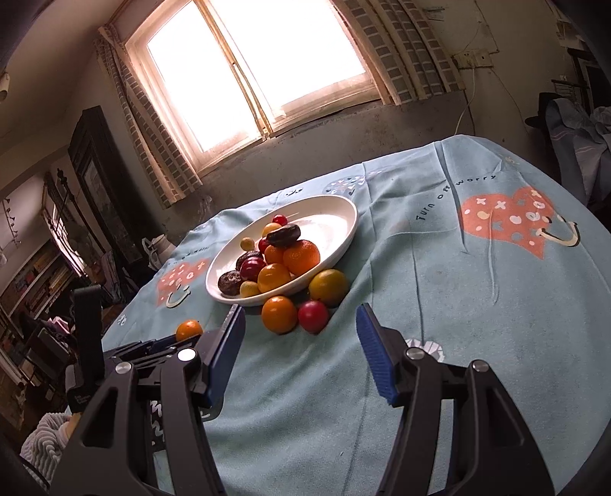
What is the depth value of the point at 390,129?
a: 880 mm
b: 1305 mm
a
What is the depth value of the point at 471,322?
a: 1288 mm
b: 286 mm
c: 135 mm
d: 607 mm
c
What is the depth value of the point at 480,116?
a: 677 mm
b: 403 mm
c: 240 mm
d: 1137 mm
a
